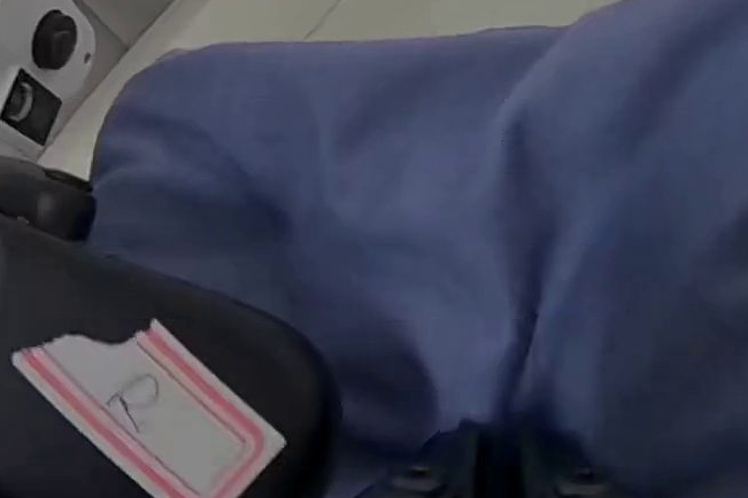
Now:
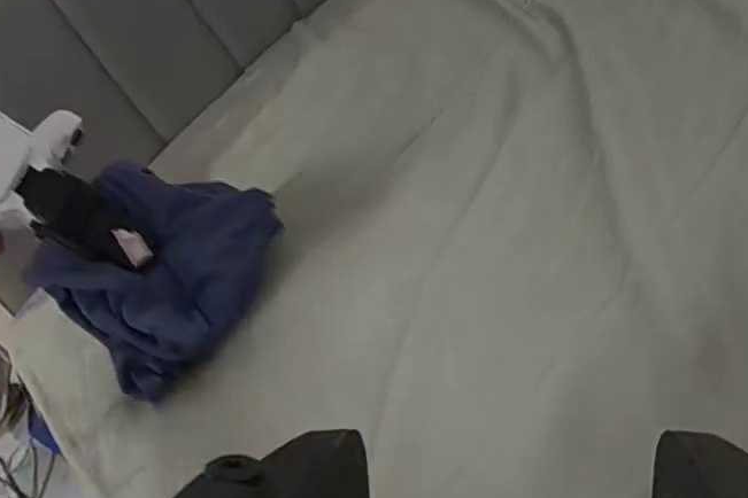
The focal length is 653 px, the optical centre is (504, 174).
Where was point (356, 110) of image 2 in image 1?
out of view
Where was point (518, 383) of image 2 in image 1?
hidden
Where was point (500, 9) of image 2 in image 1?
out of view
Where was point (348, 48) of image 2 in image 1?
out of view
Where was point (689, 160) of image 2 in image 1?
out of view
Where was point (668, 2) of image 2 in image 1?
out of view
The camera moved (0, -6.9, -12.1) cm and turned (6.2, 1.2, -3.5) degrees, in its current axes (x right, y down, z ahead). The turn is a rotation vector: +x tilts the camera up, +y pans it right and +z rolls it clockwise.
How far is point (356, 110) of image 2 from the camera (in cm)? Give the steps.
Same point in image 1: out of view, so can't triangulate
Estimated depth ≈ 60.3 cm
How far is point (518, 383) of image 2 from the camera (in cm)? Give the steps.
Same point in image 1: hidden, so can't triangulate
Estimated depth ≈ 28.5 cm
